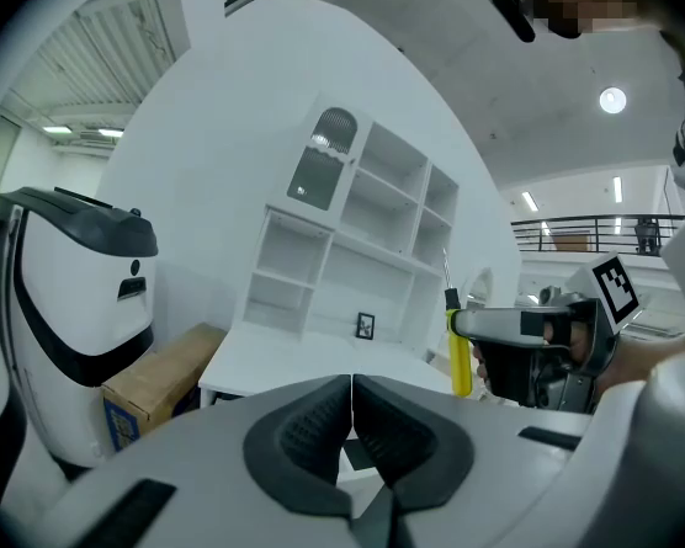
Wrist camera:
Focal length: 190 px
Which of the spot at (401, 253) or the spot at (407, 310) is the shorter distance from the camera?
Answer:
The spot at (401, 253), it seems.
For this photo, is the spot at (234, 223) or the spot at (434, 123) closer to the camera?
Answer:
The spot at (234, 223), by the look of it.
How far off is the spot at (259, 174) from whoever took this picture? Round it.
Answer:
Depth: 93 centimetres.
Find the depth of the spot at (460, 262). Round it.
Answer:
Roughly 149 centimetres.
